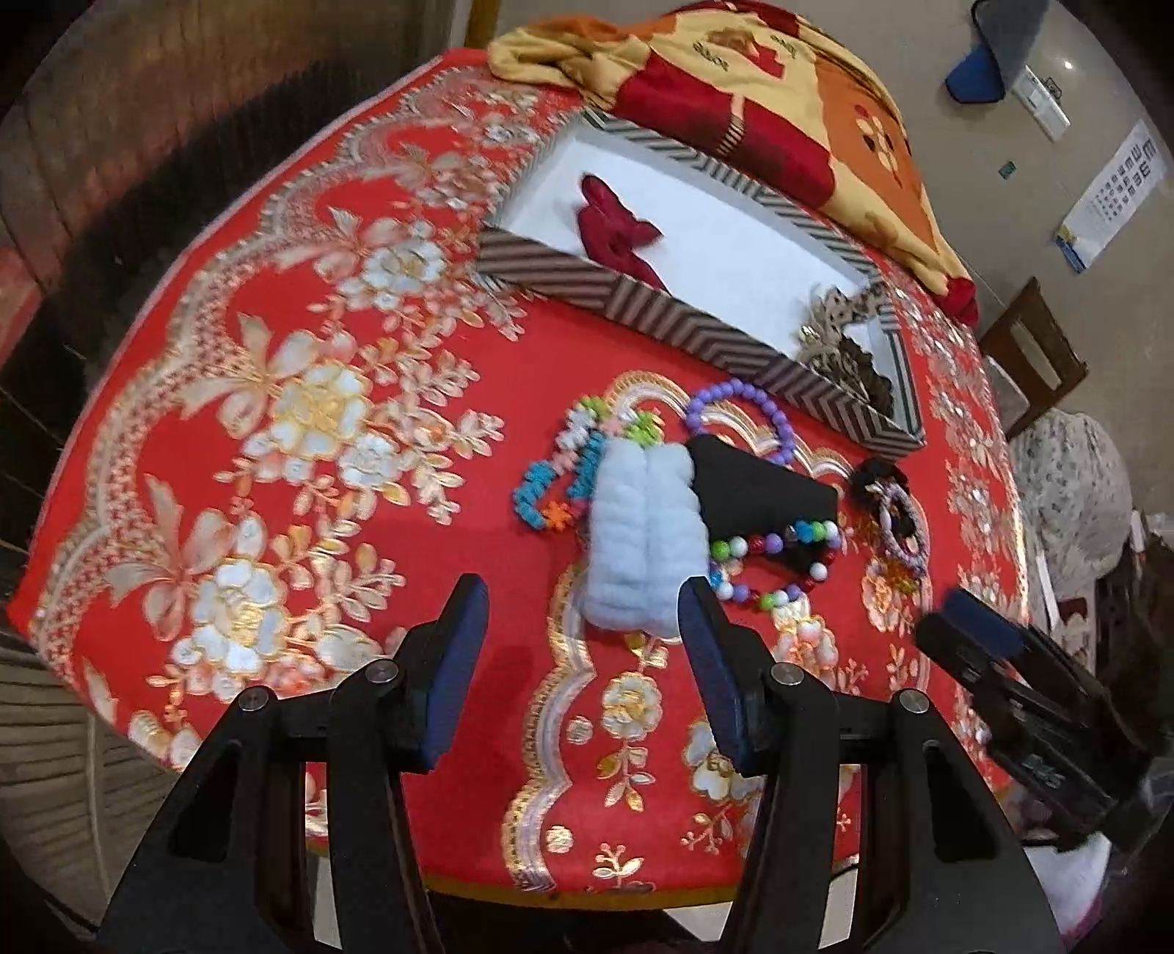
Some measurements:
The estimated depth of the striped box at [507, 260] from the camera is 22 centimeters.
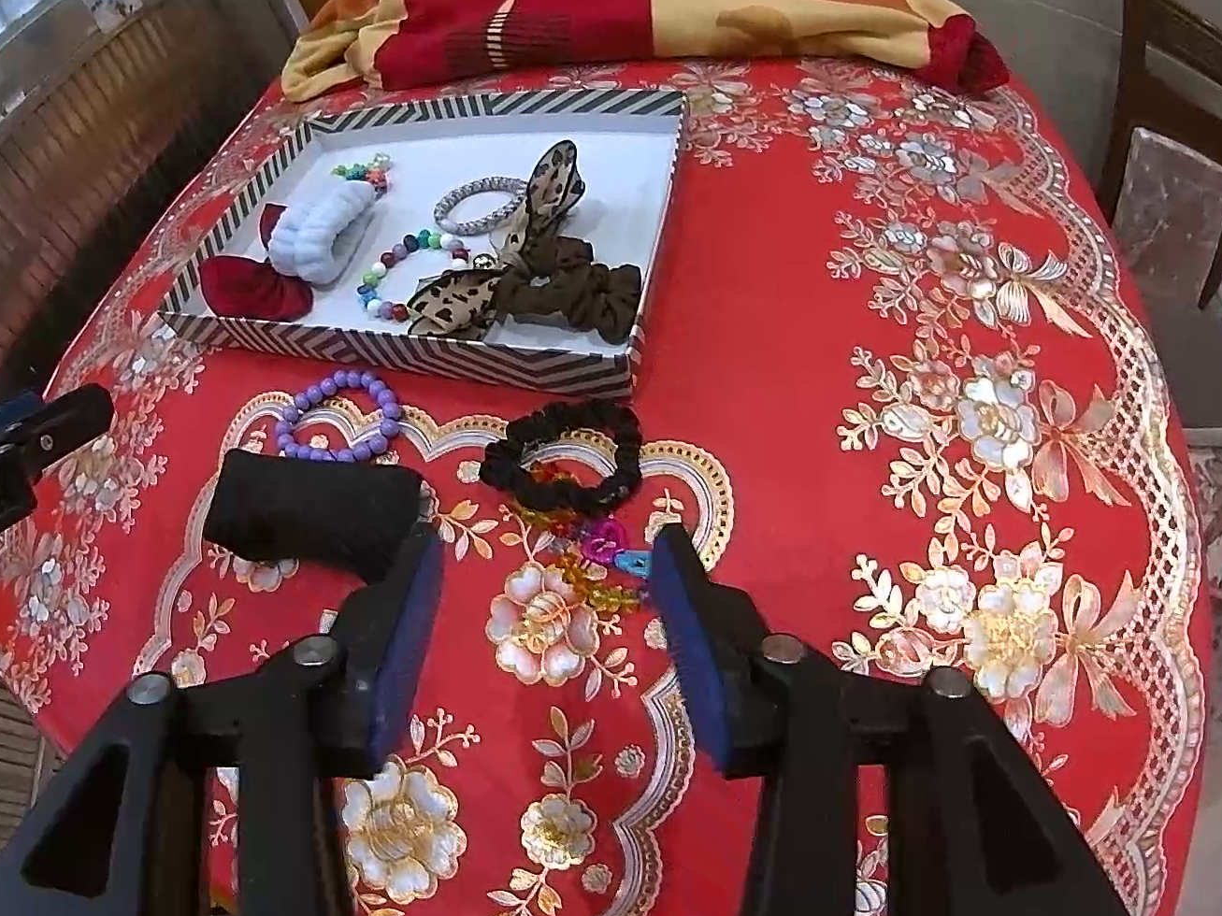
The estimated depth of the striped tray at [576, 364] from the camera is 24 centimeters.
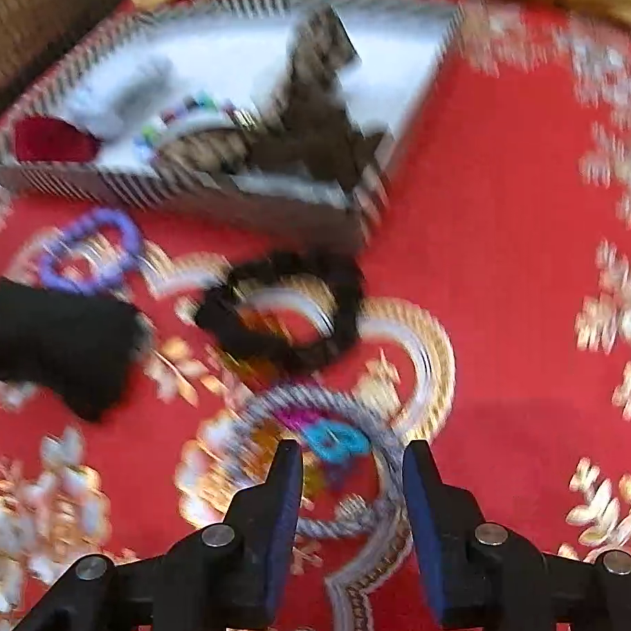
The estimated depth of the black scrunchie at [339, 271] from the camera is 17 centimeters.
